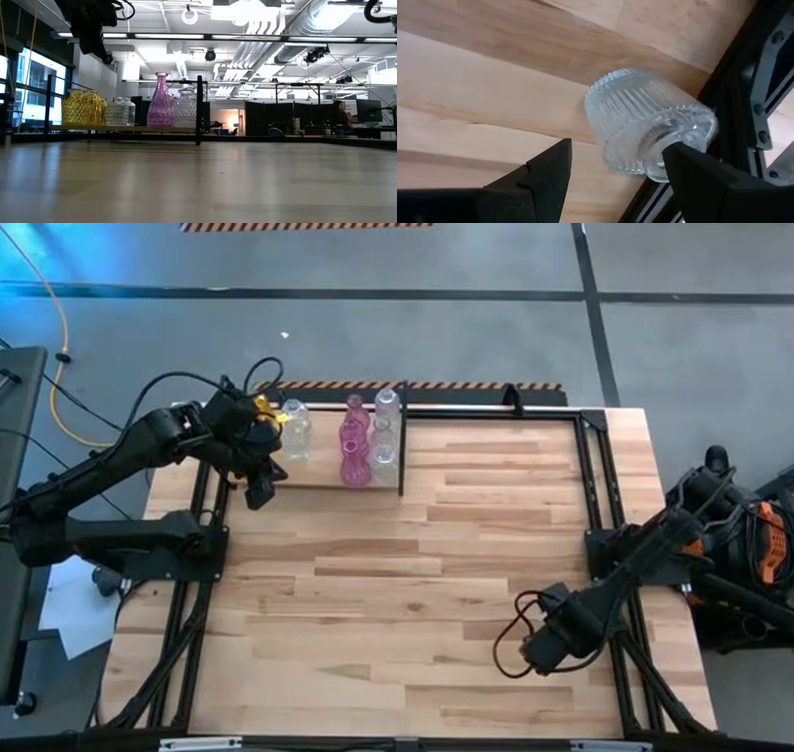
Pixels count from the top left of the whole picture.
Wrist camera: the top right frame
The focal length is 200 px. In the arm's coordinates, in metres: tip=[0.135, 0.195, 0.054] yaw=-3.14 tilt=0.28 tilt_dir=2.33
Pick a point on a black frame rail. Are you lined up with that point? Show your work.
Black frame rail: at (763, 80)
Spot straight below the gripper: (614, 135)
Error right in the image ≈ 0.127 m
Error up in the image ≈ 0.012 m
Image right, in the arm's axes = (cos(yaw), sin(yaw)) = (cos(-3.14), sin(-3.14)) = (-1.000, -0.002)
Image up, in the arm's axes = (-sin(yaw), cos(yaw)) = (0.002, -1.000)
Move = error right × image right + error up × image up = 0.127 × (-1.000, -0.002) + 0.012 × (0.002, -1.000) = (-0.127, -0.012) m
New position = tip + move = (0.135, 0.195) + (-0.127, -0.012) = (0.008, 0.183) m
Distance to move = √((-0.127)² + (-0.012)²) = 0.128 m
Lined up (within 0.02 m)? 0.128 ≥ 0.02, so no
